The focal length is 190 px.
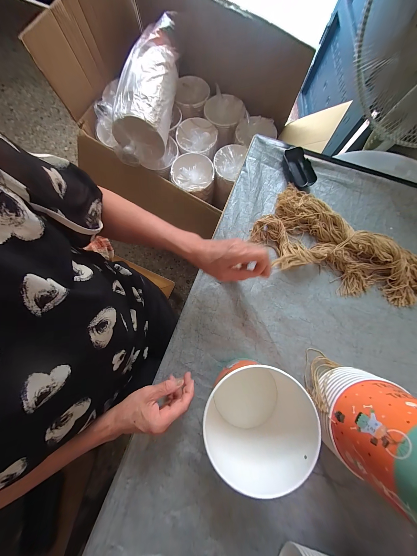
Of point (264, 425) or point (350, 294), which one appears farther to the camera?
point (350, 294)

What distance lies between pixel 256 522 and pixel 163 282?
57.0 centimetres

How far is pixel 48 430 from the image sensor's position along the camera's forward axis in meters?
0.217

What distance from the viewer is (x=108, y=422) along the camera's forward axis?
31.1cm

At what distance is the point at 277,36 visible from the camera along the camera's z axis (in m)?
0.605

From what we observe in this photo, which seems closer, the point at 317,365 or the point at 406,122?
the point at 317,365

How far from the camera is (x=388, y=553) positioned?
335 mm

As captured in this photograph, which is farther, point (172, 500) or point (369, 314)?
point (369, 314)

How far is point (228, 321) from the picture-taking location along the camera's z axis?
430 millimetres

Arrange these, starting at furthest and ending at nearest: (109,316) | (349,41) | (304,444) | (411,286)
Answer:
(349,41)
(411,286)
(304,444)
(109,316)

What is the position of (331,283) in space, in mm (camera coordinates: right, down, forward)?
(286, 13, 448)

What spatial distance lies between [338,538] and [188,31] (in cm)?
141.5

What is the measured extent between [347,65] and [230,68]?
821 millimetres

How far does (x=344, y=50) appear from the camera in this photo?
1.086 metres

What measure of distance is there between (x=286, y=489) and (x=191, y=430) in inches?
7.59

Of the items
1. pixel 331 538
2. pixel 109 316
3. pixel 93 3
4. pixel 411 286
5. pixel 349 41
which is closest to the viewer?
pixel 109 316

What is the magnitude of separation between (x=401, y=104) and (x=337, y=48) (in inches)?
37.36

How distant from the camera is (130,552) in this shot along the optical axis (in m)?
0.351

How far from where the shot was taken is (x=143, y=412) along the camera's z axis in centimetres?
30.7

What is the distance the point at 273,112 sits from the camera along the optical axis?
79.6 cm

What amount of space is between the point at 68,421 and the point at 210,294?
0.306 m

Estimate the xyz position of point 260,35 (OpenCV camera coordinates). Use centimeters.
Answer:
(16.9, -78.3, 62.1)

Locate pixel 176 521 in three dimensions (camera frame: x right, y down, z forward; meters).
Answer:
(-0.060, 0.454, 0.359)
